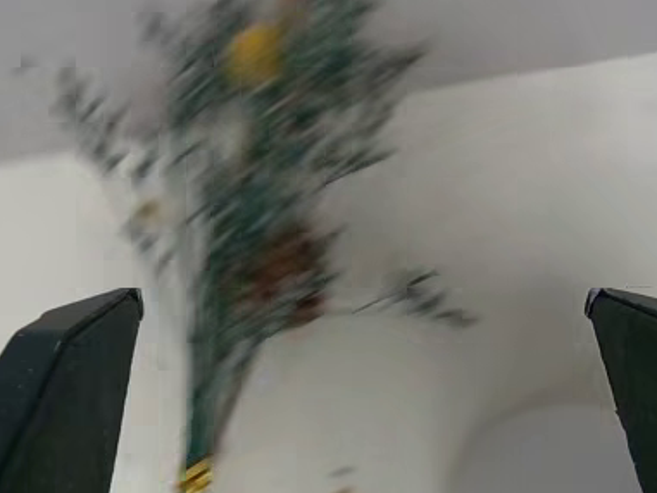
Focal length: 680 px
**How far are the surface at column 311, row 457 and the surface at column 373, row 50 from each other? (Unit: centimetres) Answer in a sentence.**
The distance is about 15.9 centimeters.

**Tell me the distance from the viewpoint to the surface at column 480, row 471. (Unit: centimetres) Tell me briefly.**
23.7 centimeters.

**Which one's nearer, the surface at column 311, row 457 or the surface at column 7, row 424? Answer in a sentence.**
The surface at column 7, row 424 is closer.

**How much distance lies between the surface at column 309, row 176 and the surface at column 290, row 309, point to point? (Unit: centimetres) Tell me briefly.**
roughly 5.4 centimeters

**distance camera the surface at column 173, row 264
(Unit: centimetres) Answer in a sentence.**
Its depth is about 25.4 centimeters.

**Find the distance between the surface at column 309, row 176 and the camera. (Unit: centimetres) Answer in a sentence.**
That's 26.2 centimeters.

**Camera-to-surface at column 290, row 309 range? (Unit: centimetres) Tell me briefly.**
Maybe 24.2 centimeters.

